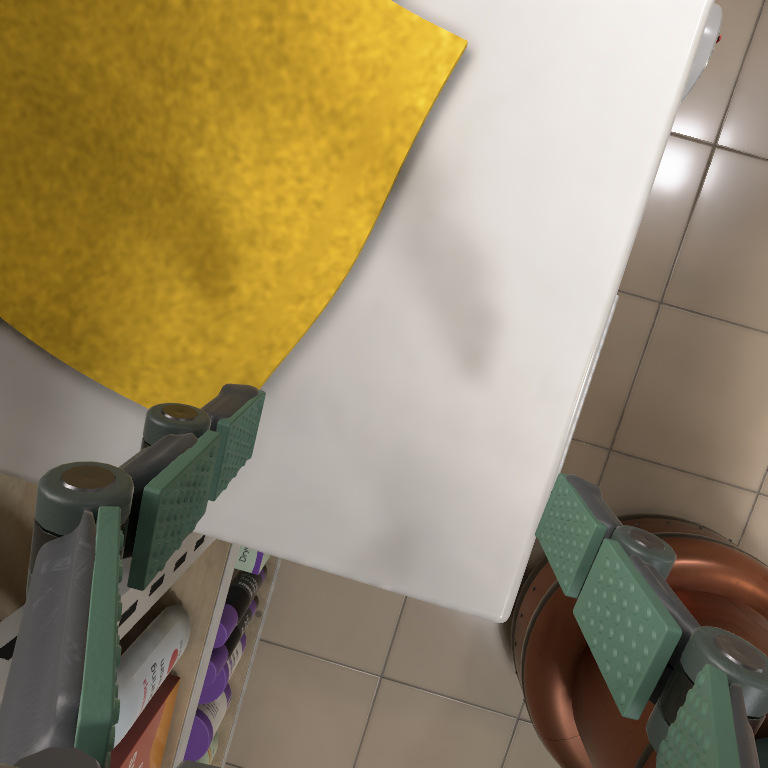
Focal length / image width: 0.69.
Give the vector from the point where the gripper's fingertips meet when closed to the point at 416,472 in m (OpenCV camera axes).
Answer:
(0.008, 0.009, 0.073)

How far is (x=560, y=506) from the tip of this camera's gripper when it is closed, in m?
0.051

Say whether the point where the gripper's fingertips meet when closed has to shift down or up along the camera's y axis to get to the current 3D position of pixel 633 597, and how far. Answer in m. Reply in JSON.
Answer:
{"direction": "down", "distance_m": 0.018}

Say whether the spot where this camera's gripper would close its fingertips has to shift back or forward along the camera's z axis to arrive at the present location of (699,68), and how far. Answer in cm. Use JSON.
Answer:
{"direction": "forward", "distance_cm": 9.9}

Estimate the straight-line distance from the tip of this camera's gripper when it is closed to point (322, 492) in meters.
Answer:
0.086

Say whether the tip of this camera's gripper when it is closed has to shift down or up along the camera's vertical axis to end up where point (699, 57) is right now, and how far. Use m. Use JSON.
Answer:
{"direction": "up", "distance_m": 0.190}

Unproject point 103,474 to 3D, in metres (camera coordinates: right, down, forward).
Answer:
(-0.053, 0.017, 0.103)

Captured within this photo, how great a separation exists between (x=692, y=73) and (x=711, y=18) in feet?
0.078

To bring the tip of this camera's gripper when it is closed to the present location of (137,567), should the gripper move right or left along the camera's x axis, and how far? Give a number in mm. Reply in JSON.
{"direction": "left", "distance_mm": 56}

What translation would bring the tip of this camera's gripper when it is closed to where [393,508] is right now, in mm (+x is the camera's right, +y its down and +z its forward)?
(-2, 25, 75)

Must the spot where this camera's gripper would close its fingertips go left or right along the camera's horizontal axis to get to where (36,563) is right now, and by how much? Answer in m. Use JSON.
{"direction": "left", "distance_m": 0.065}

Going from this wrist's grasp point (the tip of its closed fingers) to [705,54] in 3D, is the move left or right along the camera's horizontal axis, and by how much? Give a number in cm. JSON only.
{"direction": "right", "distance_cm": 15.0}

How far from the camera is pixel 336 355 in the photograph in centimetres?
23.7

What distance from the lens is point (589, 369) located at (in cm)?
23.3

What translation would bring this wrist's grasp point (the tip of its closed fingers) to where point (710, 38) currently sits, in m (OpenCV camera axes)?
(0.152, -0.197, 0.094)

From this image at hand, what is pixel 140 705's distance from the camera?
493 mm

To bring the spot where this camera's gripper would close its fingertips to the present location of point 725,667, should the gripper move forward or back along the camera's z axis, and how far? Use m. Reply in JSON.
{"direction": "back", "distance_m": 0.067}

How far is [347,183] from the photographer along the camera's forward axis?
22.5cm
